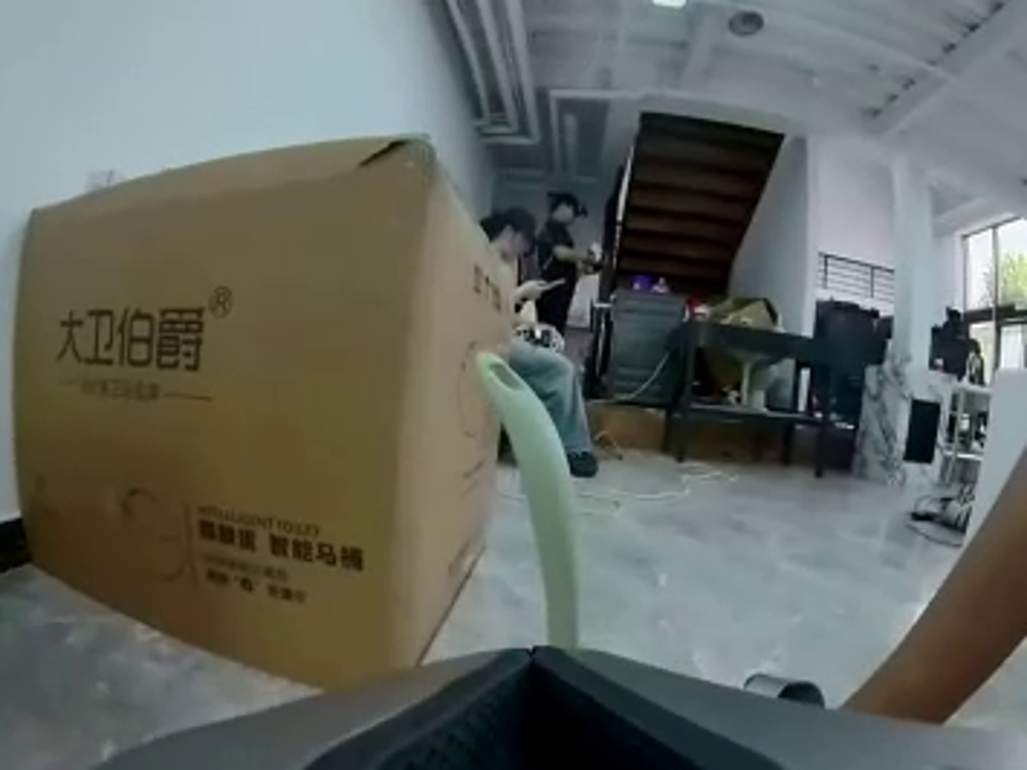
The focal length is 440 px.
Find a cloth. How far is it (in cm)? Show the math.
Location: (545, 371)
Edges: (526, 342), (592, 443)
Size in pixels = sqrt((592 - 526)^2 + (443 - 342)^2) = 121 px
True size ≈ 54.9 cm
Depth = focal length * true size / size in pixels = 440 * 54.9 / 121 = 199.6 cm
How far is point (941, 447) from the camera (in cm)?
244.6
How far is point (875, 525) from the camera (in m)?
1.478
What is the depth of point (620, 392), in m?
3.093
